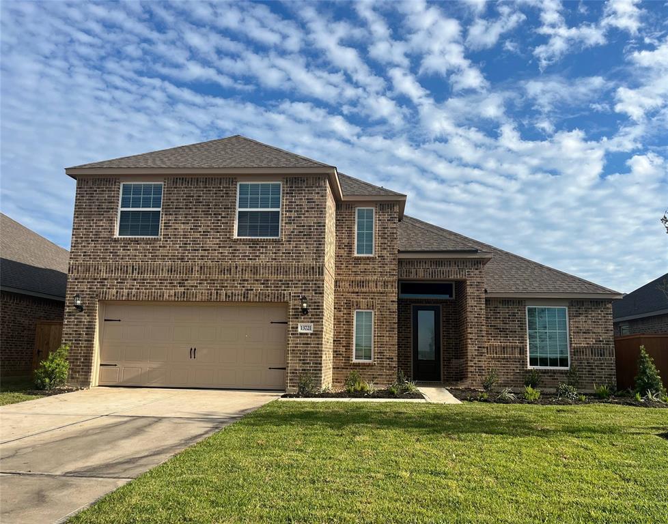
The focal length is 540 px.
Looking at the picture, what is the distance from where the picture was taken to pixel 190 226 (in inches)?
550

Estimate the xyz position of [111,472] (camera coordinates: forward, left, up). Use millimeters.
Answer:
(6199, 2575, -2440)

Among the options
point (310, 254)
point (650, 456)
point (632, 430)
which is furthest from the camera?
point (310, 254)

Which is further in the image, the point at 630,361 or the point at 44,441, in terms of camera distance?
the point at 630,361

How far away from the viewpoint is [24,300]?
17141mm

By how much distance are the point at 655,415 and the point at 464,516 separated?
26.4 ft

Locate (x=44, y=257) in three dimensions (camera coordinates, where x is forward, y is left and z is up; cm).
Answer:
(2105, 1140, 17)

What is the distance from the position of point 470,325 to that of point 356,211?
15.4 ft

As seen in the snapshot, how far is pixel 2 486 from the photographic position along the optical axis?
18.7ft

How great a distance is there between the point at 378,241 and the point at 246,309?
4.39 meters

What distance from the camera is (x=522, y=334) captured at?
52.0 ft

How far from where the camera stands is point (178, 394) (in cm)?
1279

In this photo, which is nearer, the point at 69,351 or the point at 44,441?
the point at 44,441

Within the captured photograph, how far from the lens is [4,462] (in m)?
6.63

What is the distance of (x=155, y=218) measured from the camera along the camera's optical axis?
14148 millimetres

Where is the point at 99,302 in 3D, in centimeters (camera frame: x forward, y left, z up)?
(1396, 612, -106)

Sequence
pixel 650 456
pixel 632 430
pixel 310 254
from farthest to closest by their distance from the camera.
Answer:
pixel 310 254 → pixel 632 430 → pixel 650 456

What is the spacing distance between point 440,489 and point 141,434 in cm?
493

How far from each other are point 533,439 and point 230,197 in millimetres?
9380

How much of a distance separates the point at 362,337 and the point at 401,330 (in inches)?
77.4

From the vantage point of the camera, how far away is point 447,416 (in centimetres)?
979

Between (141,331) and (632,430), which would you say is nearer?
(632,430)

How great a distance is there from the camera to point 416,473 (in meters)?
5.98
